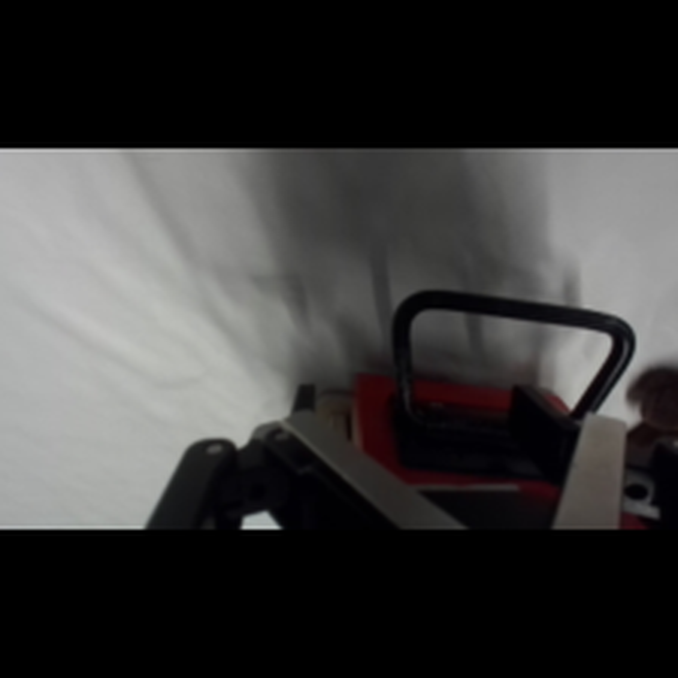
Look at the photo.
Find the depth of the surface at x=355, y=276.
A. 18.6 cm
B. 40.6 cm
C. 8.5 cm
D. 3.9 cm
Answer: A. 18.6 cm
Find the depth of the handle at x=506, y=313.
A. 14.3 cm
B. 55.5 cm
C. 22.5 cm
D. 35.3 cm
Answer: A. 14.3 cm
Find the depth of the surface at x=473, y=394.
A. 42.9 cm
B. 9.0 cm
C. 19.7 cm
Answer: C. 19.7 cm
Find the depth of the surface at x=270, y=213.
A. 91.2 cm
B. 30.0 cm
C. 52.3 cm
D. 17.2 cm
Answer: D. 17.2 cm
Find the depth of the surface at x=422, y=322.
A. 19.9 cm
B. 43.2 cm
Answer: A. 19.9 cm
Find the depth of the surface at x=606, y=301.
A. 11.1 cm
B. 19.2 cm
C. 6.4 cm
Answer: B. 19.2 cm
